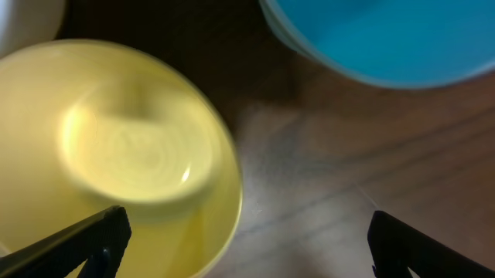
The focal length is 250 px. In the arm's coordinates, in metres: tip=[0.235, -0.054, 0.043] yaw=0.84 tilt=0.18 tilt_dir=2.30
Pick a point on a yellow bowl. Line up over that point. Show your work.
Yellow bowl: at (52, 73)
Where the gripper would land: (244, 205)
Offset right in the image ≈ -0.079 m
Offset up in the image ≈ 0.057 m
Image right, in the arm's axes = (cos(yaw), sin(yaw)) = (cos(0.84), sin(0.84)) = (0.667, 0.745)
Image up, in the arm's axes = (-sin(yaw), cos(yaw)) = (-0.745, 0.667)
Move = offset right × image right + offset up × image up = -0.079 × (0.667, 0.745) + 0.057 × (-0.745, 0.667) = (-0.095, -0.021) m
New position = tip + move = (0.235, -0.054) + (-0.095, -0.021) = (0.140, -0.075) m
Distance to move = √((-0.095)² + (-0.021)²) = 0.097 m
Lined up to begin with (within 0.02 m)? 0.097 ≥ 0.02, so no
